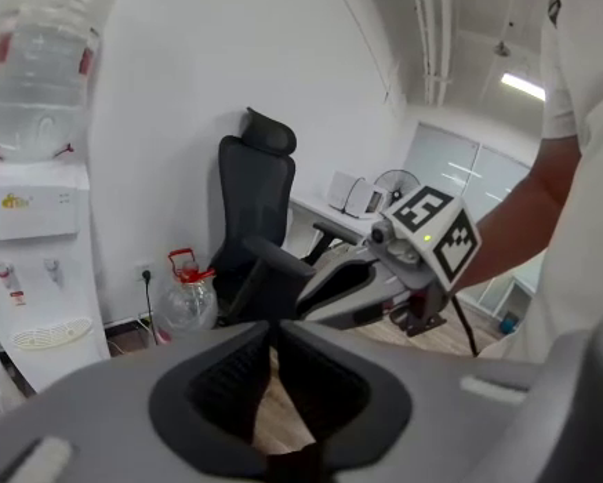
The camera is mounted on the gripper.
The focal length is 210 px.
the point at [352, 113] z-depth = 131.5 cm
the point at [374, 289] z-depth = 18.9 cm
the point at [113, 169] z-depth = 46.4 cm
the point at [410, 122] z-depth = 221.6 cm
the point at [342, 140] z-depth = 135.7 cm
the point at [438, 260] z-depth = 17.3 cm
